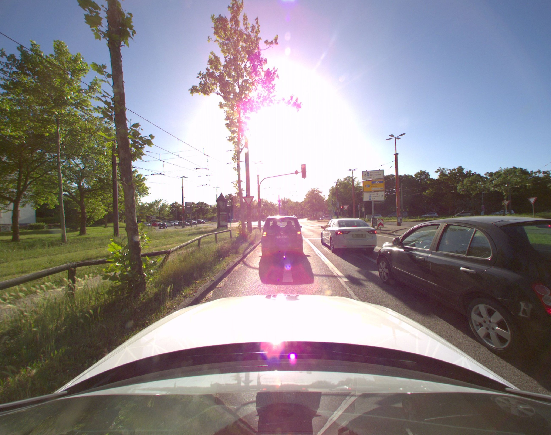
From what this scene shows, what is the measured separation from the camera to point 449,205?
190 feet

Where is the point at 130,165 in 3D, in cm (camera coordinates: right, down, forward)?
(-266, -90, 368)

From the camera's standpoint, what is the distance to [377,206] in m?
71.1

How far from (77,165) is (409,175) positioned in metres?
76.0

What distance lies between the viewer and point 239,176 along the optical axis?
492 inches

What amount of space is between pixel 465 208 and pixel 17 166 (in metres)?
87.0

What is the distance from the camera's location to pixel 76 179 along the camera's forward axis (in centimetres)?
2309

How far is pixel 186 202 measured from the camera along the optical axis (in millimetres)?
54047

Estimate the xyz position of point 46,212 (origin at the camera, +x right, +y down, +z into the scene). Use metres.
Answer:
(-61.09, -0.92, 54.03)

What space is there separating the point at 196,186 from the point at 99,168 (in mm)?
11580

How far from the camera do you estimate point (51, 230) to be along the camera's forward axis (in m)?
34.1

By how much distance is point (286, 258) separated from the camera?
25.2 ft

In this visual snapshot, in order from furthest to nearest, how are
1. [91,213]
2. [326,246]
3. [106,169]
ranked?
[91,213] → [106,169] → [326,246]

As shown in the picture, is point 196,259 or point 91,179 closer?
point 196,259

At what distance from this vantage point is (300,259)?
755 cm

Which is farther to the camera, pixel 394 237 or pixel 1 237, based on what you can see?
pixel 1 237

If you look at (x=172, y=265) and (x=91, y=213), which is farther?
(x=91, y=213)

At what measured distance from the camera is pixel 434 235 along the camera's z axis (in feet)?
10.9

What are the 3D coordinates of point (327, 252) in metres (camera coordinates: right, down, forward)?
(2.05, 1.53, 8.86)

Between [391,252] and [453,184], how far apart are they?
75642 mm

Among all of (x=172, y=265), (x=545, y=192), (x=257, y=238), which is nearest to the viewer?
(x=172, y=265)

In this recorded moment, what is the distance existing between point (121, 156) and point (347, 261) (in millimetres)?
6893

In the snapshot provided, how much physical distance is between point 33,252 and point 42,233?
30878 mm
